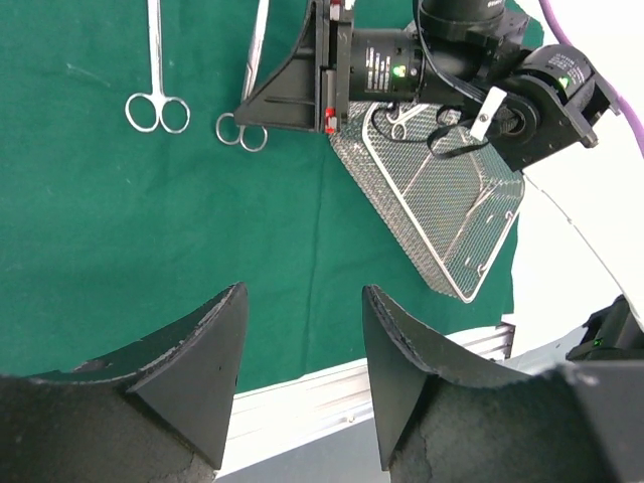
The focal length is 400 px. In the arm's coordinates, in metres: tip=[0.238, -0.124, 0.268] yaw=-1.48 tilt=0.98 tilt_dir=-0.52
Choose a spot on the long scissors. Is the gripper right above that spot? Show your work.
Long scissors: at (398, 121)
Where the gripper would land: (128, 232)
Gap right in the image ≈ 0.340 m
Gap up in the image ≈ 0.131 m
Image right, in the arm's axes = (cos(yaw), sin(yaw)) = (cos(-1.48), sin(-1.48)) = (0.091, -0.996)
Image up, in the arm's axes = (-sin(yaw), cos(yaw)) = (0.996, 0.091)
Move = gap right × image right + gap up × image up = 0.340 × (0.091, -0.996) + 0.131 × (0.996, 0.091) = (0.161, -0.327) m
Goal = tip + move = (0.238, -0.124) + (0.161, -0.327) = (0.399, -0.451) m
Length of the move = √(0.161² + (-0.327)²) = 0.364 m
Lined up (within 0.02 m)? 0.364 ≥ 0.02, so no
